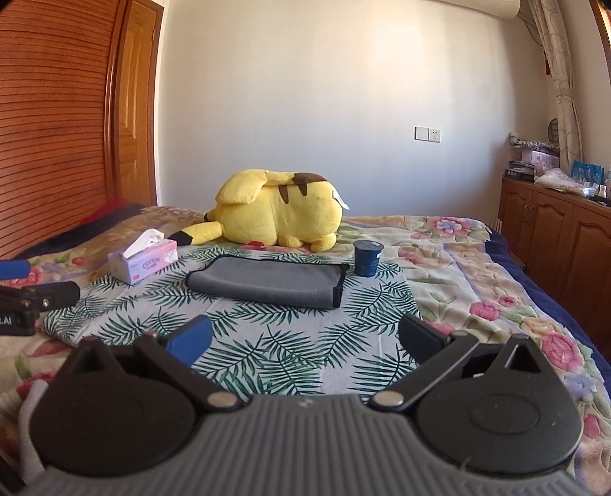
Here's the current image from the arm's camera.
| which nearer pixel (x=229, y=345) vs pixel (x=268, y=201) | pixel (x=229, y=345) |
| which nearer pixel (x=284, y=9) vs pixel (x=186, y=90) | pixel (x=284, y=9) |
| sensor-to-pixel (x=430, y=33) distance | 128 cm |
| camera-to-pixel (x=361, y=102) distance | 154 cm |
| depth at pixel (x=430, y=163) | 159 cm |
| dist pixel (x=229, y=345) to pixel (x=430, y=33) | 199 cm |
